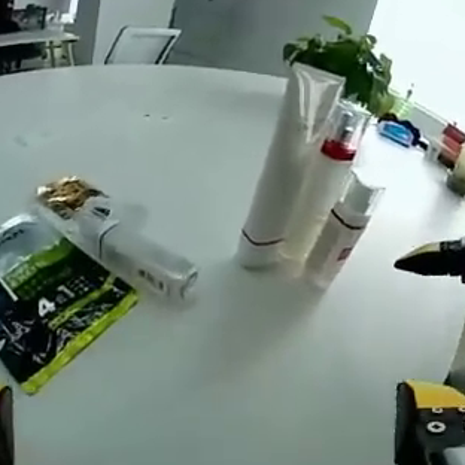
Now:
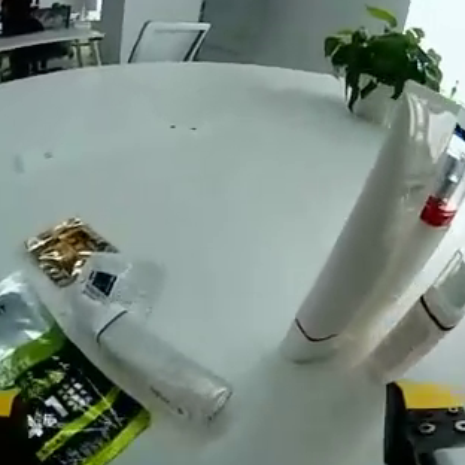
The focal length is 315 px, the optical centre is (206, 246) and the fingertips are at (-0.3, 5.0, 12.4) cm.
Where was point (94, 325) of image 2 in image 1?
[97, 232]
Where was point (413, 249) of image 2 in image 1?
[321, 176]
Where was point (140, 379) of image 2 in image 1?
[131, 265]
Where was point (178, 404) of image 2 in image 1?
[159, 279]
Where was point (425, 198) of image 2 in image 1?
[323, 138]
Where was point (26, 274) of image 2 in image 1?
[36, 211]
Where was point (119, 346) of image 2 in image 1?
[116, 243]
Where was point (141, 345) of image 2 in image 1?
[132, 241]
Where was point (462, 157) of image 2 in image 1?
[355, 113]
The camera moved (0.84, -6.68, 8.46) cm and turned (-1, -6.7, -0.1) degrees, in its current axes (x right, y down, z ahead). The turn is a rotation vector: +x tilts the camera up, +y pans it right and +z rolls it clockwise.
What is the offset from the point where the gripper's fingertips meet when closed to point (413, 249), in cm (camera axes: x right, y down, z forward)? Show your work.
Match in image 1: (321, 176)
Lens distortion: too large to triangulate
Estimated depth ≈ 16.0 cm
Right of the camera ≈ 12.5 cm
Down from the camera ≈ 0.2 cm
Offset = (right, down, depth) − fingertips = (12.5, 0.2, 16.0) − (-0.3, 5.0, 12.4) = (12.8, -4.8, 3.6) cm
Between the fingers? no
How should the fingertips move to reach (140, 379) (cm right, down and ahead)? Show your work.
Match in image 1: (131, 265)
Lens distortion: too large to triangulate
Estimated depth ≈ 16.7 cm
Right of the camera ≈ -3.8 cm
Down from the camera ≈ 7.6 cm
Offset = (right, down, depth) − fingertips = (-3.8, 7.6, 16.7) − (-0.3, 5.0, 12.4) = (-3.5, 2.6, 4.3) cm
Between the fingers? no
